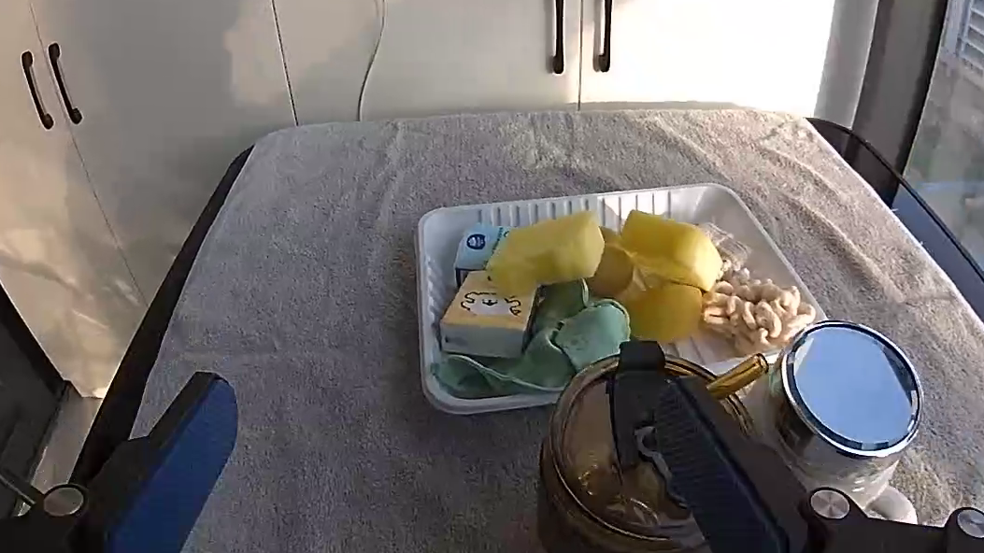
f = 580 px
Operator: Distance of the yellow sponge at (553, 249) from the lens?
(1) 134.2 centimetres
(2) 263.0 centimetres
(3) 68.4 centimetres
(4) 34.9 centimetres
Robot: (4) 34.9 centimetres
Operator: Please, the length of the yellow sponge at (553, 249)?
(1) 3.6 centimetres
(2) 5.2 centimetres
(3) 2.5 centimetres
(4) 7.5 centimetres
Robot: (4) 7.5 centimetres
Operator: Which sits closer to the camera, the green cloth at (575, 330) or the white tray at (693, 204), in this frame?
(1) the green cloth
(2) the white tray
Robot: (1) the green cloth
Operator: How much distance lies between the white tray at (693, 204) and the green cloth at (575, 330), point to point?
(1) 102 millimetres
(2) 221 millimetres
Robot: (2) 221 millimetres
